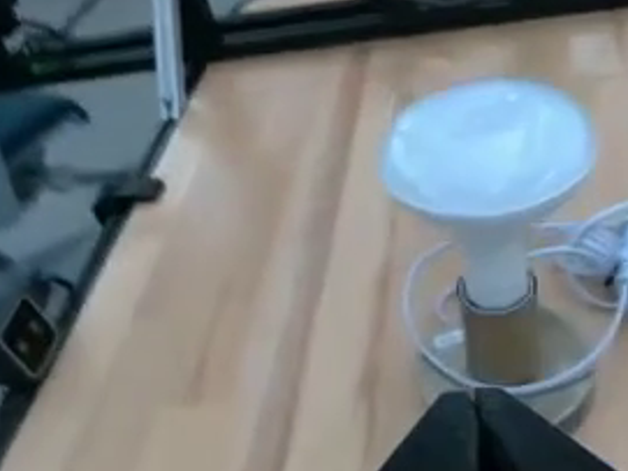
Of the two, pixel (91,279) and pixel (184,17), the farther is pixel (184,17).
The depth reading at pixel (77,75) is 89 centimetres.
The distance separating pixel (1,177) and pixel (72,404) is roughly 106 centimetres.
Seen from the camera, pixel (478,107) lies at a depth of 33 centimetres.
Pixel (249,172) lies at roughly 65 centimetres from the camera.
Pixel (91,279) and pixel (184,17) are 34 centimetres apart.
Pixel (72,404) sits 49 centimetres from the camera.
